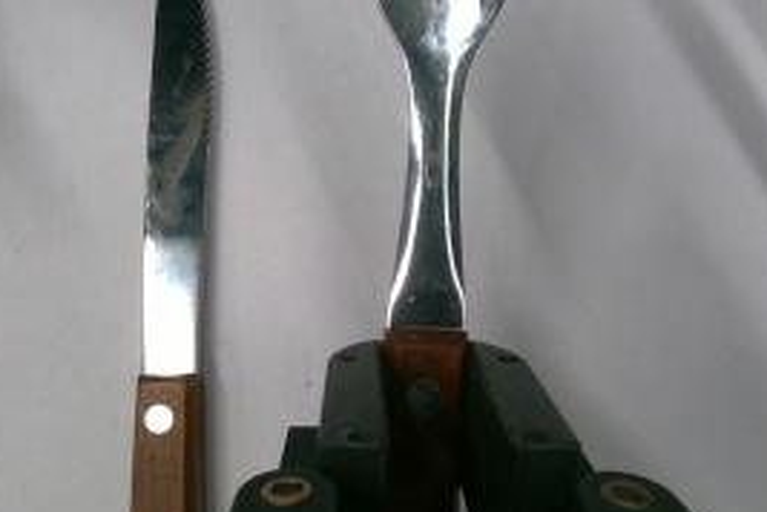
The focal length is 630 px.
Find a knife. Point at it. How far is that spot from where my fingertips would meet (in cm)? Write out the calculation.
Where the fingertips would meet: at (408, 382), depth ≈ 11.2 cm
Knife: at (168, 464), depth ≈ 12.7 cm
Forward = object depth - fingertip depth = 12.7 - 11.2 = 1.5 cm
Right of the fingertips ≈ -4.7 cm
Down from the fingertips ≈ 1.8 cm
Straight-line distance = √(forward² + right² + down²) = √(1.5² + (-4.7)² + 1.8²) = 5.3 cm
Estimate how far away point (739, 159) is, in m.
0.132
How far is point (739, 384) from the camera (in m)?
0.127
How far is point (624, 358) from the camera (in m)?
0.129
